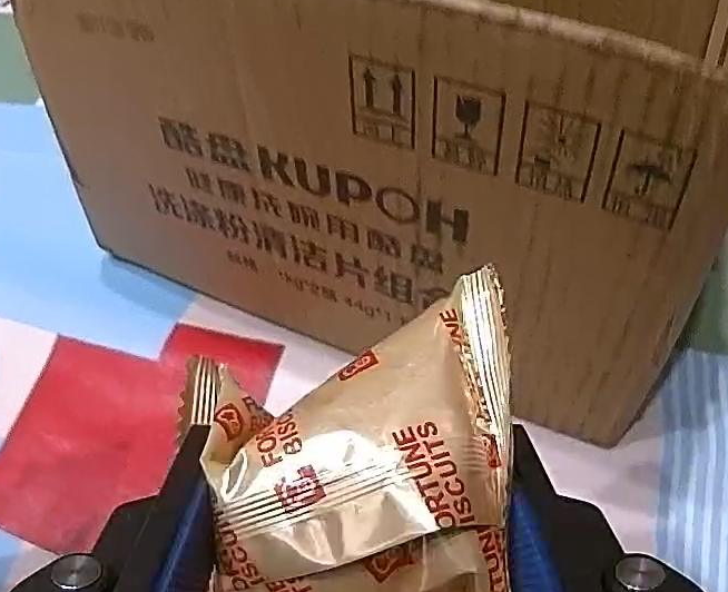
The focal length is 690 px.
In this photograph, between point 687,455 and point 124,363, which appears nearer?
point 687,455

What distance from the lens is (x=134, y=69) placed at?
0.192 m

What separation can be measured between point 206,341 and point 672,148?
192 mm

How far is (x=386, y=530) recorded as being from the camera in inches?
3.87

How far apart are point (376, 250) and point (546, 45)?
0.089m

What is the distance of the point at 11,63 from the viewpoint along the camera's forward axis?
42.9 centimetres

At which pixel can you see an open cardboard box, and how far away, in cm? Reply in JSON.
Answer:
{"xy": [400, 148], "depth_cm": 16.7}

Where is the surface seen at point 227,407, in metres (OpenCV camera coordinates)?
(-0.024, 0.020, 0.119)

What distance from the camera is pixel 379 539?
0.098 m

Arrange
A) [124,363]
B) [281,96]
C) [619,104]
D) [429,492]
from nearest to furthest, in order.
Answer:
[429,492]
[619,104]
[281,96]
[124,363]

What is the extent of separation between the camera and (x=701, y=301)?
27.1 centimetres

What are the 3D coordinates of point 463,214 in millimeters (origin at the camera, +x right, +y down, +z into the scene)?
(26, -21, 174)

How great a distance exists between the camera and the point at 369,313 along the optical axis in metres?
0.229

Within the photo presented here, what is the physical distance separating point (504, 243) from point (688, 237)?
1.91 inches

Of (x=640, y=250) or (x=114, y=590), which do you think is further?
(x=640, y=250)

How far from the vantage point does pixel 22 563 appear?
0.210 m

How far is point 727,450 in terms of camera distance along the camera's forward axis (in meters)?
0.224

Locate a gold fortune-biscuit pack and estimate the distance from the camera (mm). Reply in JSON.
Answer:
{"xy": [360, 492], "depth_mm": 100}

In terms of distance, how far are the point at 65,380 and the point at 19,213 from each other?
116 mm
